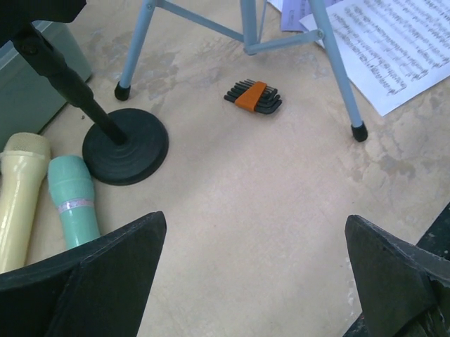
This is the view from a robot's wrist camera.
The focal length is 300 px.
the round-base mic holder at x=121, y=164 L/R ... left
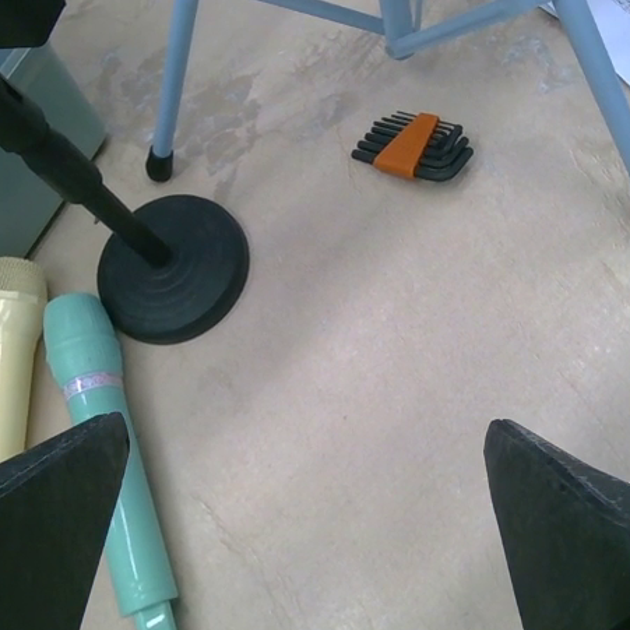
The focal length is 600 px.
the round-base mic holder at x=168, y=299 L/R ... left
